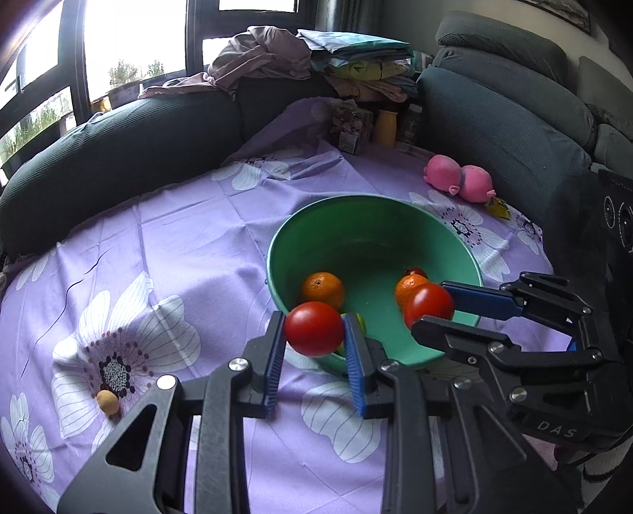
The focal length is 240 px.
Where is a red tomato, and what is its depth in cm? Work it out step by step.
Location: (313, 327)
Opposite edges: (311, 301), (317, 356)
Size in the image = √((317 - 311)² + (356 - 301)²) = 55 px
Real size ≈ 2.6 cm
Distance = focal length · real size / size in the image = 240 · 2.6 / 55 = 11.3 cm
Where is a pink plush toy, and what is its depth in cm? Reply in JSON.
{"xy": [471, 182], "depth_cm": 45.9}
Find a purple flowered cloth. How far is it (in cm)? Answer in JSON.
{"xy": [157, 286], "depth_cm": 23.5}
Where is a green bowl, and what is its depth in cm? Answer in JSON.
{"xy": [366, 240], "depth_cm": 30.8}
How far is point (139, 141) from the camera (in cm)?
37.7
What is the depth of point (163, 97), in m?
0.40
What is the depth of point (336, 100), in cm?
52.4
